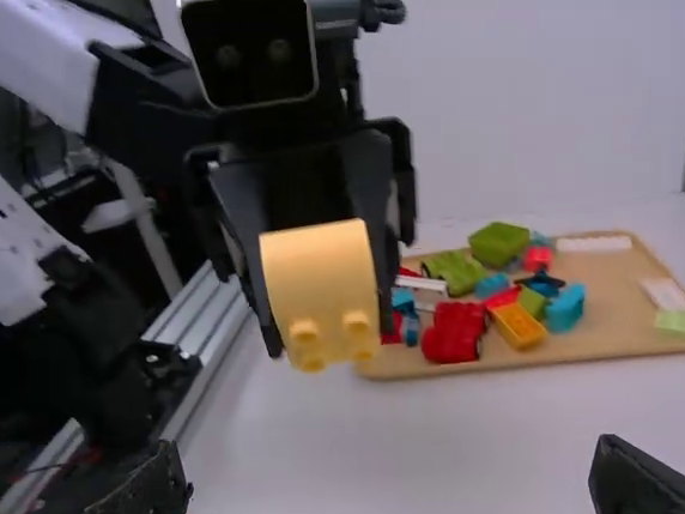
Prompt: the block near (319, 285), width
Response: About 0.030 metres, judging by the image.

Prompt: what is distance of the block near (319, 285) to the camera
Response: About 0.134 metres.

